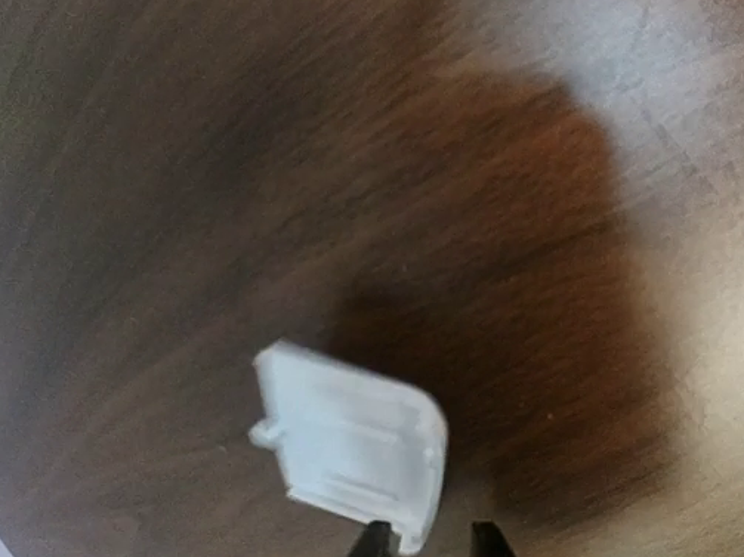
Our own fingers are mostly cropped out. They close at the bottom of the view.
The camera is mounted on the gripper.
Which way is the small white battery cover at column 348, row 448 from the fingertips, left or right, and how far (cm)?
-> 1.8 cm to the left
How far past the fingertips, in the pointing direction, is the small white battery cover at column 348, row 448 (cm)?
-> 1.6 cm
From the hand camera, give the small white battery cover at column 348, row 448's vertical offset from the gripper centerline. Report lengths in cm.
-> 1.2 cm up
